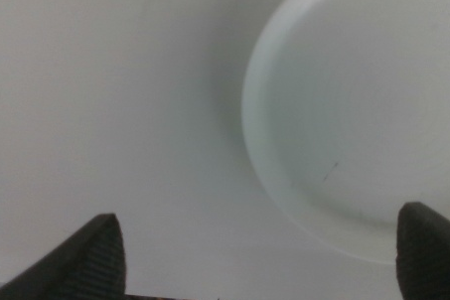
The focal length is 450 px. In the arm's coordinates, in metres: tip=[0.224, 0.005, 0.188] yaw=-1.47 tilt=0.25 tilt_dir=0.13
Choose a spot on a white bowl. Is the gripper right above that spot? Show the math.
White bowl: pixel (393, 111)
Going straight down, the gripper lands at: (259, 148)
Gap right in the image ≈ 0.081 m
Gap up in the image ≈ 0.021 m
Image right, in the arm's axes = (cos(yaw), sin(yaw)) = (cos(-1.47), sin(-1.47)) = (0.101, -0.995)
Image up, in the arm's axes = (-sin(yaw), cos(yaw)) = (0.995, 0.101)
Move = gap right × image right + gap up × image up = 0.081 × (0.101, -0.995) + 0.021 × (0.995, 0.101) = (0.029, -0.078) m
Target = tip + move = (0.224, 0.005) + (0.029, -0.078) = (0.253, -0.073) m
Length of the move = √(0.029² + (-0.078)²) = 0.083 m
Lined up (within 0.02 m)? 0.083 ≥ 0.02, so no
